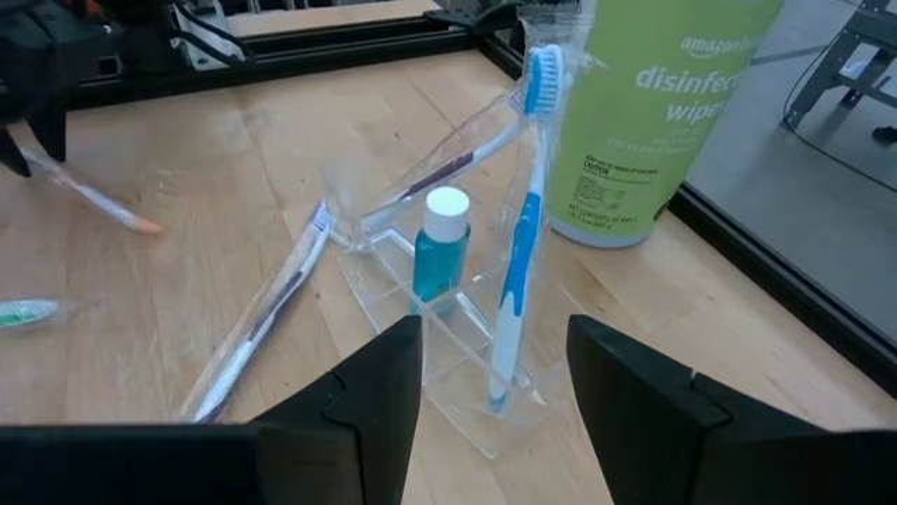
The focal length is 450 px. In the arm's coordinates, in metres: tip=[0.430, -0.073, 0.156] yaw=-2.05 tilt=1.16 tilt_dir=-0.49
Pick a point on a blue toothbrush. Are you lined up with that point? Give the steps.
Blue toothbrush: at (522, 267)
Where the gripper would land if lowered vertically: below the image
Gap right in the image: about 0.025 m
Gap up in the image: about 0.080 m
Image right, in the arm's axes = (cos(yaw), sin(yaw)) = (cos(-2.05), sin(-2.05)) = (-0.461, -0.887)
Image up, in the arm's axes = (-sin(yaw), cos(yaw)) = (0.887, -0.461)
Move = gap right * image right + gap up * image up = 0.025 * (-0.461, -0.887) + 0.080 * (0.887, -0.461) = (0.059, -0.059) m
Target = tip + move = (0.430, -0.073) + (0.059, -0.059) = (0.489, -0.132) m
Distance to move = sqrt(0.059^2 + (-0.059)^2) = 0.083 m
Lined up (within 0.02 m)? 0.083 >= 0.02, so no
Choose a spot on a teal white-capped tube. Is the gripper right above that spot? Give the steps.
Teal white-capped tube: at (442, 253)
Where the gripper would land if lowered vertically: below the image
Gap right in the image: about -0.012 m
Gap up in the image: about 0.117 m
Image right, in the arm's axes = (cos(yaw), sin(yaw)) = (cos(-2.05), sin(-2.05)) = (-0.461, -0.887)
Image up, in the arm's axes = (-sin(yaw), cos(yaw)) = (0.887, -0.461)
Move = gap right * image right + gap up * image up = -0.012 * (-0.461, -0.887) + 0.117 * (0.887, -0.461) = (0.109, -0.043) m
Target = tip + move = (0.430, -0.073) + (0.109, -0.043) = (0.539, -0.116) m
Distance to move = sqrt(0.109^2 + (-0.043)^2) = 0.117 m
Lined up (within 0.02 m)? 0.117 >= 0.02, so no
